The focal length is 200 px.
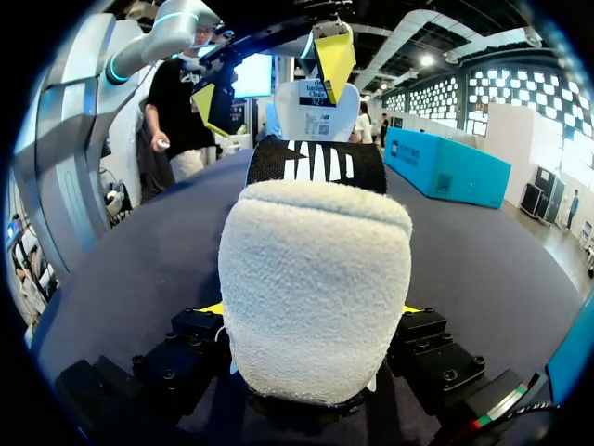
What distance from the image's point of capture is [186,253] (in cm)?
19.9

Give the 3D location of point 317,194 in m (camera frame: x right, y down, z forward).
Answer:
(0.002, -0.008, 0.048)

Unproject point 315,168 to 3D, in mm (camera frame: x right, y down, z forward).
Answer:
(2, -25, 79)

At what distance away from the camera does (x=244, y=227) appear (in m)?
0.05

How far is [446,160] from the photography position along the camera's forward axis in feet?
1.08

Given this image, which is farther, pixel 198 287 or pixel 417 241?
pixel 417 241

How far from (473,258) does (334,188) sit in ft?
0.88

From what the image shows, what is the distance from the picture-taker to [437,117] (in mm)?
4811

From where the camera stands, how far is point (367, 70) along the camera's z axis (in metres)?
5.29

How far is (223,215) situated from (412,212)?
0.32 metres

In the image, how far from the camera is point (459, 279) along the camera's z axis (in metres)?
0.17

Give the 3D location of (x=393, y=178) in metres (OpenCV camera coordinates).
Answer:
(0.226, -0.135, 0.488)

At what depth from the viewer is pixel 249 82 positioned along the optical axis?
1.38 meters

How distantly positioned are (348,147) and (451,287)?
0.591 ft

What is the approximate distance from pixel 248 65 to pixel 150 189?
2165 millimetres

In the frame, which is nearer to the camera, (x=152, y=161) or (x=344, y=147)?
(x=344, y=147)

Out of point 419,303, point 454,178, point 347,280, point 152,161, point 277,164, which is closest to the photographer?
point 347,280

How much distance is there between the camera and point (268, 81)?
1.44 metres

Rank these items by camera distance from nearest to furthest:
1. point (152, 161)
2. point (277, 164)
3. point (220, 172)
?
point (277, 164), point (220, 172), point (152, 161)

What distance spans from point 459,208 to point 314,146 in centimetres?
41.9

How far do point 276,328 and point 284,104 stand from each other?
16.9cm

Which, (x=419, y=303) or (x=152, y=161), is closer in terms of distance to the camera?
(x=419, y=303)

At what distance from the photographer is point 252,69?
1.31m
